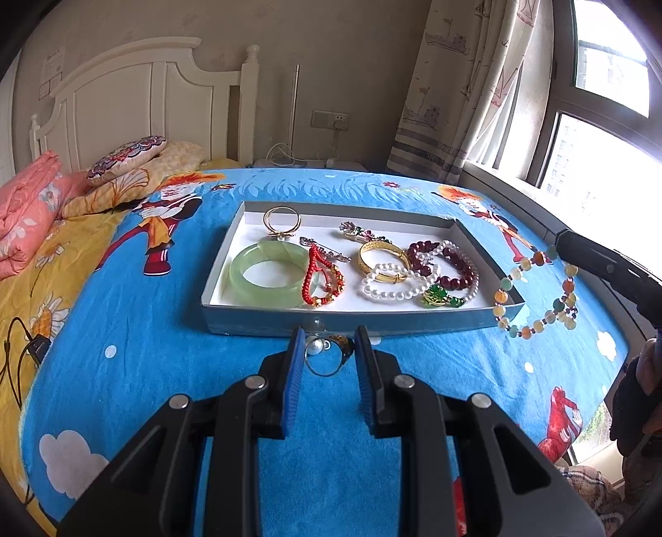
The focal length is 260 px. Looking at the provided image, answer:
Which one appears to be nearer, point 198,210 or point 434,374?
point 434,374

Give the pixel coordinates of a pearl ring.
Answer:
(319, 355)

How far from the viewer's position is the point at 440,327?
0.198 m

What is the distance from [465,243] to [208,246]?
1.052ft

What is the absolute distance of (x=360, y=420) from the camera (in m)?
0.141

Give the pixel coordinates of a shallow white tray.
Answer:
[464,225]

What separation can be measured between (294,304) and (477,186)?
2.446 ft

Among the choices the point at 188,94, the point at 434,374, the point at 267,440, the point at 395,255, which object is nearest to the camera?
the point at 267,440

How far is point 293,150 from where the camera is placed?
110.3 cm

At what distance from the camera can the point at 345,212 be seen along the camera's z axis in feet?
1.021

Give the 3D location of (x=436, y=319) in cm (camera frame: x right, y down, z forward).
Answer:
(8.4, 3.7, 18.8)

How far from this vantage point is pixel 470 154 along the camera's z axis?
2.356 ft

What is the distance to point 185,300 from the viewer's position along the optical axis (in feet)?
0.648

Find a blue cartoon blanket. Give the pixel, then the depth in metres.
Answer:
[124,331], 0.158 metres

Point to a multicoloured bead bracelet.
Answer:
(538, 289)

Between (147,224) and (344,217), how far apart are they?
27.0cm

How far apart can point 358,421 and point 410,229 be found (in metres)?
0.260

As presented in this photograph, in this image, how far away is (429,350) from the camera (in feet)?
0.624

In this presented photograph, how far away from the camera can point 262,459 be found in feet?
0.372

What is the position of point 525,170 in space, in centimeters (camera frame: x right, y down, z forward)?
(83.0, -43.2, 78.6)

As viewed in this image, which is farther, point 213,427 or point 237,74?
point 237,74
